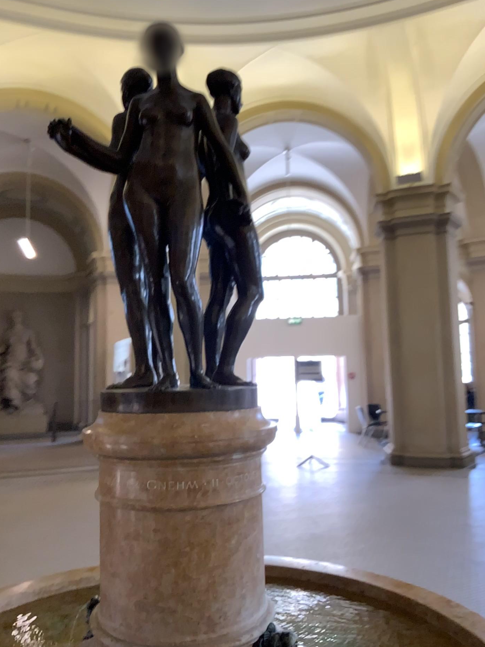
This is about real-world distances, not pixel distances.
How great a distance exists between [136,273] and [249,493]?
0.65 metres

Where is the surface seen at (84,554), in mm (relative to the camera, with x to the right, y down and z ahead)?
(-833, 1214, 2981)

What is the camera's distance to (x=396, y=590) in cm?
204

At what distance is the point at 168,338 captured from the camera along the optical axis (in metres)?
1.46

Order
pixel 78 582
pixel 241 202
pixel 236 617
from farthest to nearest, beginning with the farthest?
pixel 78 582, pixel 241 202, pixel 236 617

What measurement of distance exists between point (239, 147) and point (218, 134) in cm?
7

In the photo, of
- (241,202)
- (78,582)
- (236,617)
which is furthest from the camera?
(78,582)

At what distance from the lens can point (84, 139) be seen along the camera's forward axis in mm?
1531

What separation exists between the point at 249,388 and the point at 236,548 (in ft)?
1.33

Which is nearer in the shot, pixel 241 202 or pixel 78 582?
pixel 241 202

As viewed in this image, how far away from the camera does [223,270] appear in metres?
1.72

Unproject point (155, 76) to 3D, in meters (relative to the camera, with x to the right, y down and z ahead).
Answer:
(-0.26, -0.73, 1.65)

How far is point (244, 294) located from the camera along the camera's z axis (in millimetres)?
1637

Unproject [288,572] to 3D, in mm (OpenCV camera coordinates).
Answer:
(191, 1019, 2322)

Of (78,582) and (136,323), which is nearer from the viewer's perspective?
(136,323)

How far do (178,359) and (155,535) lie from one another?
1.41 ft

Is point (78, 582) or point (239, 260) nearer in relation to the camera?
point (239, 260)

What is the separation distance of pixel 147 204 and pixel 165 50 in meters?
0.42

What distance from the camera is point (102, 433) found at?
1.40 meters

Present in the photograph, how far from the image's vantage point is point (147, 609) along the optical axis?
135cm

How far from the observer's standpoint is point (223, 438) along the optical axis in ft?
4.49

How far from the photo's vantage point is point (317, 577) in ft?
7.46

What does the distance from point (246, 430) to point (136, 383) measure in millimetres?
330
